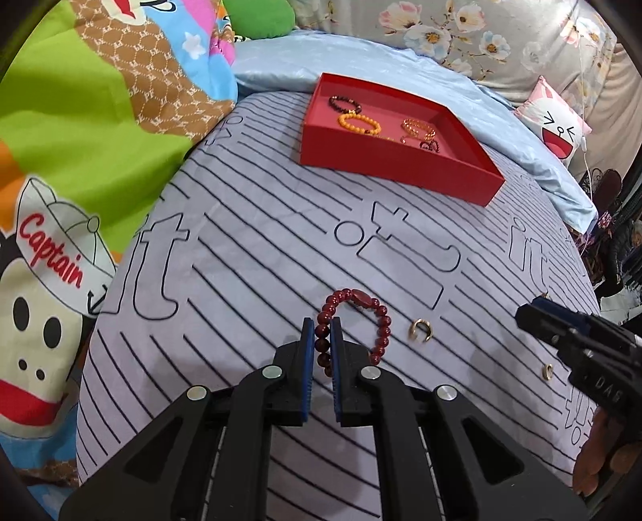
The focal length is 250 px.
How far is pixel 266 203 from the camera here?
0.672 feet

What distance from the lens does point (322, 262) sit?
0.596 ft

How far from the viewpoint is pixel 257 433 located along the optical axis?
1.86 inches

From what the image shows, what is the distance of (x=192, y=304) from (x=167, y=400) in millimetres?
67

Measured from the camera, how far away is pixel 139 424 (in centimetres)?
9.4

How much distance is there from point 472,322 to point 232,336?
18.3 centimetres

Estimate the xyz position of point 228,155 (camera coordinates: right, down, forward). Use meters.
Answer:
(-0.099, -0.113, 0.235)

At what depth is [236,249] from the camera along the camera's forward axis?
17.5 centimetres

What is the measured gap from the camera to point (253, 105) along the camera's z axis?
0.315m

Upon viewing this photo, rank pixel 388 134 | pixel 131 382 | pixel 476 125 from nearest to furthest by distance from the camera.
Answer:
pixel 131 382, pixel 388 134, pixel 476 125

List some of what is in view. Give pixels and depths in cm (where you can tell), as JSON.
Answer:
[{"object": "red tray", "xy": [401, 170], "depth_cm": 23.6}, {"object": "dark red bead bracelet", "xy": [363, 299]}]

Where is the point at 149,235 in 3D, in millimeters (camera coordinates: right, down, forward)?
(-142, -21, 168)

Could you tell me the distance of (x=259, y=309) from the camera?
15.4 centimetres

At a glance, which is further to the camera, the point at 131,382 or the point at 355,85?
the point at 355,85

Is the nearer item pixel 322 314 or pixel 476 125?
pixel 322 314

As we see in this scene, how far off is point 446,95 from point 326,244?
0.581 metres

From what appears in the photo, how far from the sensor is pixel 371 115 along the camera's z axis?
13.79 inches

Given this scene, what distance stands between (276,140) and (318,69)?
250 mm
